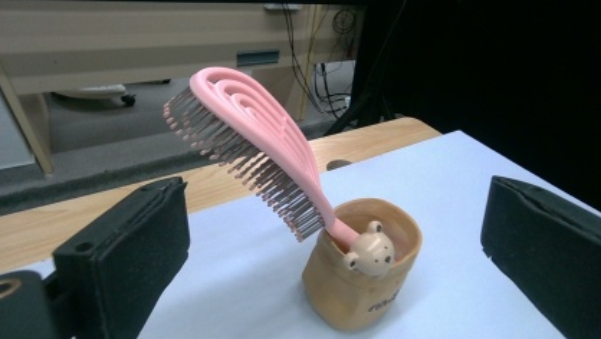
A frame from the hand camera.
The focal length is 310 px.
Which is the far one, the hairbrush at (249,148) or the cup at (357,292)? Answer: cup
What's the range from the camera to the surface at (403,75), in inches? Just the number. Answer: 57.1
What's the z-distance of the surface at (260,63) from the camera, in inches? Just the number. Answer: 57.4
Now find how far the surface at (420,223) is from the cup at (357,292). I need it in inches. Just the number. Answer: 6.8
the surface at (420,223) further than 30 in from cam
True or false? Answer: false
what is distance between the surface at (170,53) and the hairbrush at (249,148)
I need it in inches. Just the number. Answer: 50.2
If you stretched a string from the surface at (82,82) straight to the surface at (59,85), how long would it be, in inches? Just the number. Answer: 2.8
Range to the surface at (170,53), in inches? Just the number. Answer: 48.5
